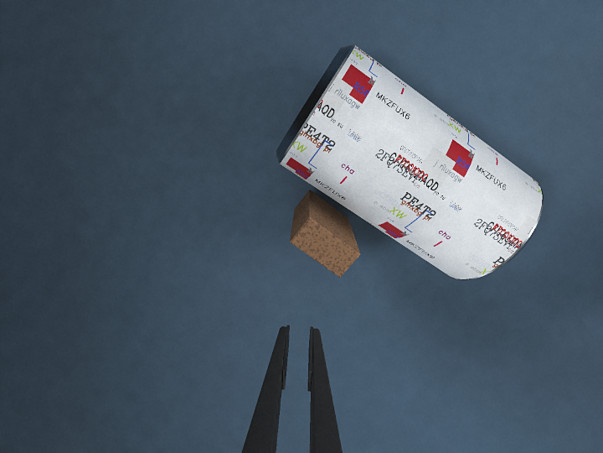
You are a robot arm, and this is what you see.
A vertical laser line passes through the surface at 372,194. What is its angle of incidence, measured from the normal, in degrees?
31
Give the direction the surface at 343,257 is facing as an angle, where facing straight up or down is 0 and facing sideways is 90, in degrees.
0
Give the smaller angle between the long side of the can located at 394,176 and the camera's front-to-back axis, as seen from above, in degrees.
60
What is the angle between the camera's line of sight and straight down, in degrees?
18
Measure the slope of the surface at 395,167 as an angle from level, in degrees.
2
